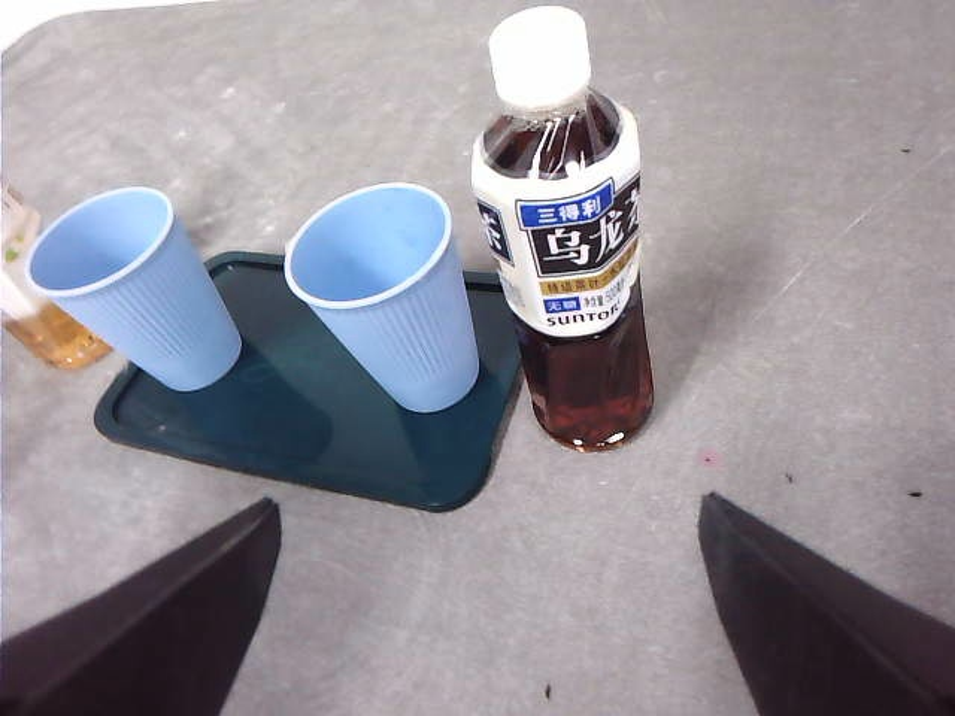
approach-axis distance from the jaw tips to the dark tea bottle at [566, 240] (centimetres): 12.9
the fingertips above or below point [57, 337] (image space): below
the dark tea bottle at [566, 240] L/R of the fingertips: right
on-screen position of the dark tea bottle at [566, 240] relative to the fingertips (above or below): above
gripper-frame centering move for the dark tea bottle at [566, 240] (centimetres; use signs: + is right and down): 2.6, -2.5
